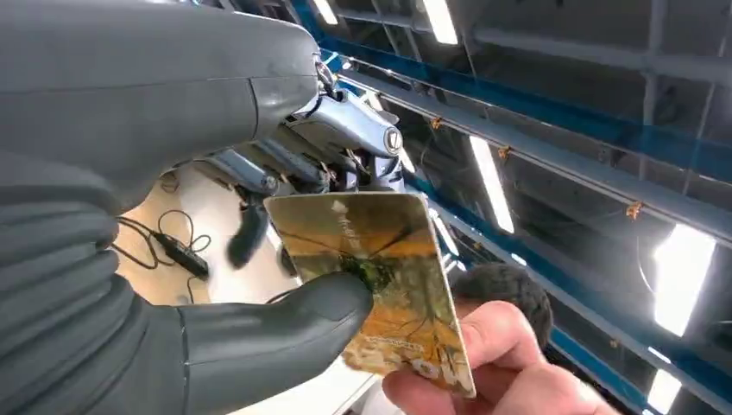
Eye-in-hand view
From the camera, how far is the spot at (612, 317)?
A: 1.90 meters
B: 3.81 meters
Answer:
B
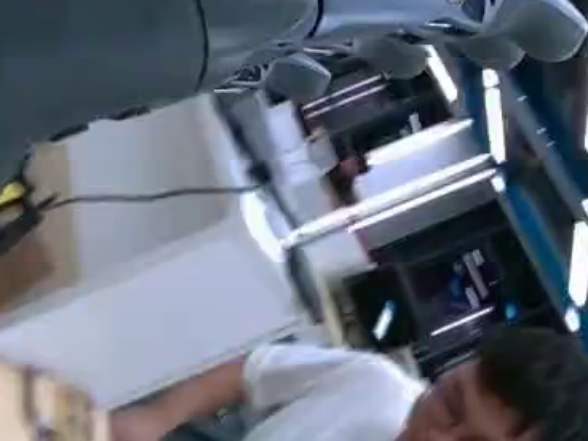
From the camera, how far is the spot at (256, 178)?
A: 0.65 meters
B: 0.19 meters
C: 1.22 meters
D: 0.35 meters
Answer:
A
